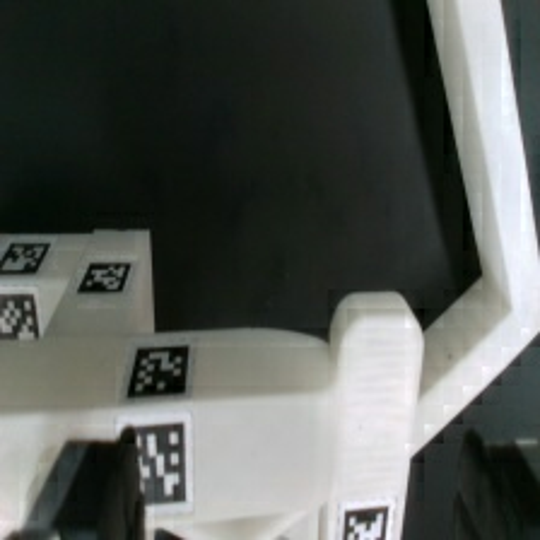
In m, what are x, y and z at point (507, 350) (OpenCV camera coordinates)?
(0.143, 0.029, 0.235)

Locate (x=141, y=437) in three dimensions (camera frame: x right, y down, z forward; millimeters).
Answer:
(-46, 34, 133)

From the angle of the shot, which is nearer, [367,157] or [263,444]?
[263,444]

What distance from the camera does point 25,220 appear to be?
0.696ft

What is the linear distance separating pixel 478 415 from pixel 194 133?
22.9 cm

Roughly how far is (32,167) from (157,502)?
0.136 metres

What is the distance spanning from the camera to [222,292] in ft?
0.773

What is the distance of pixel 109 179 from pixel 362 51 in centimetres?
14.7

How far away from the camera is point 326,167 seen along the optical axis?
0.226 m

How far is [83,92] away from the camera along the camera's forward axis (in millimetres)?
201

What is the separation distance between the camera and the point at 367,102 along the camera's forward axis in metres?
0.221

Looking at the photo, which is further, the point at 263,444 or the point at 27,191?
the point at 27,191

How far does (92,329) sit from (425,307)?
20.1cm

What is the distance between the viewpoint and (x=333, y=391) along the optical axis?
5.69 inches

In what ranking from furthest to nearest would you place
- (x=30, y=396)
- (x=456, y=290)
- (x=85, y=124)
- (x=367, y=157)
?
1. (x=456, y=290)
2. (x=367, y=157)
3. (x=85, y=124)
4. (x=30, y=396)

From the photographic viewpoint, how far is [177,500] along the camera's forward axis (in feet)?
0.460

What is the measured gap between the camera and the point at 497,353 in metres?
0.234

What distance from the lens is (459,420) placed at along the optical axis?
278 mm

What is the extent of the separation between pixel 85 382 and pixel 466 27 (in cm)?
19.5

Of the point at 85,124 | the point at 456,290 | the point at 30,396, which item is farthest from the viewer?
the point at 456,290

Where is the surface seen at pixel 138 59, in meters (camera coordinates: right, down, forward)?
(-0.071, -0.061, 0.201)

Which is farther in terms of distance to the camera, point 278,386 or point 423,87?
point 423,87

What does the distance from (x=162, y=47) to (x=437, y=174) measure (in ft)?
0.545
